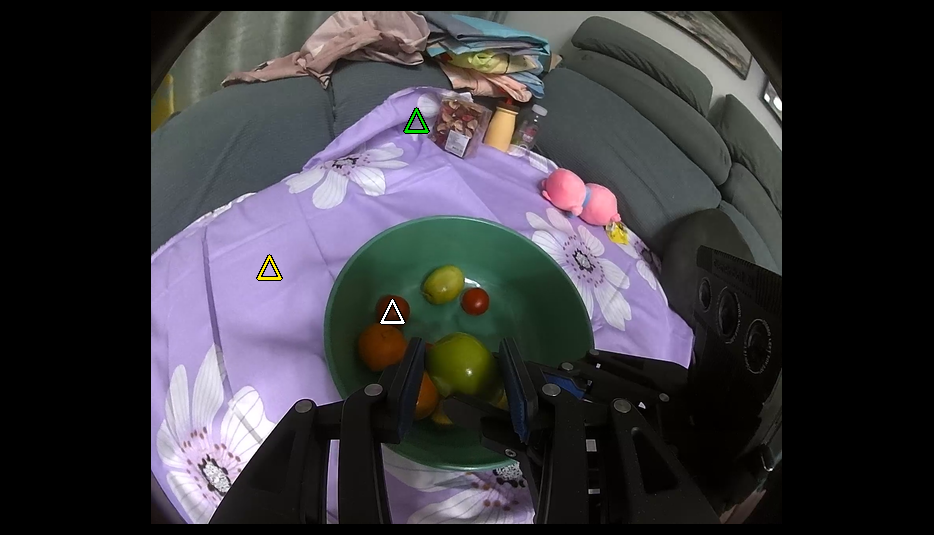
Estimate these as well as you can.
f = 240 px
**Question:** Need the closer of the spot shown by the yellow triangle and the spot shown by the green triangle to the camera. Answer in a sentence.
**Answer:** Of the spot shown by the yellow triangle and the spot shown by the green triangle, nearest the camera position is the spot shown by the yellow triangle.

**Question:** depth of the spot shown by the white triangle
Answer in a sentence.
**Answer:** Along the camera's viewing axis, the spot shown by the white triangle is 0.211 metres out.

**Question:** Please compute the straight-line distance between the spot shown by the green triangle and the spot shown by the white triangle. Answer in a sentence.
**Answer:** The distance from the spot shown by the green triangle to the spot shown by the white triangle is 0.426 metres.

